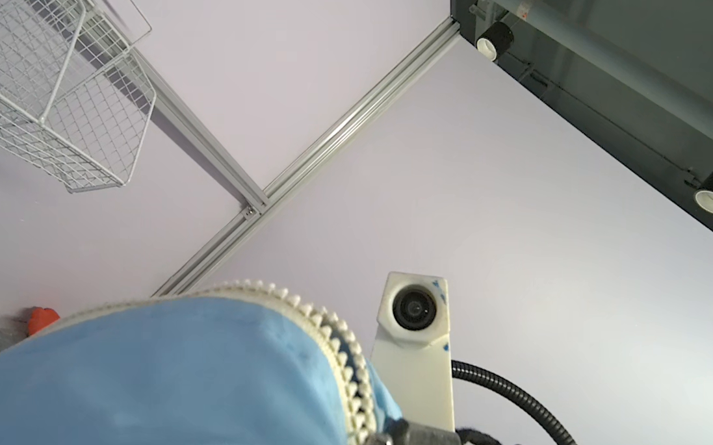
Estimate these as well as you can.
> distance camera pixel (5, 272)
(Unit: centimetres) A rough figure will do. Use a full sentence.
Relative to the camera, pixel (5, 272) sits at a depth of 60 centimetres.
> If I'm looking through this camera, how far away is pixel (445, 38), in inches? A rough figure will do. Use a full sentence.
Seen from the camera, pixel (445, 38) lies at a depth of 38 inches.
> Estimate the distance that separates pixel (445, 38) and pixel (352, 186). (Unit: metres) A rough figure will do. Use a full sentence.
The Euclidean distance from pixel (445, 38) to pixel (352, 186) measures 0.36 metres.
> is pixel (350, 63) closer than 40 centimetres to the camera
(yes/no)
no
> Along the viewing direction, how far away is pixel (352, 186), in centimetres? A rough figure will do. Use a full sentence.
From where the picture was taken, pixel (352, 186) is about 90 centimetres away.
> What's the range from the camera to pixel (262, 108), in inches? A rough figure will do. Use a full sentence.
Relative to the camera, pixel (262, 108) sits at a depth of 29 inches.
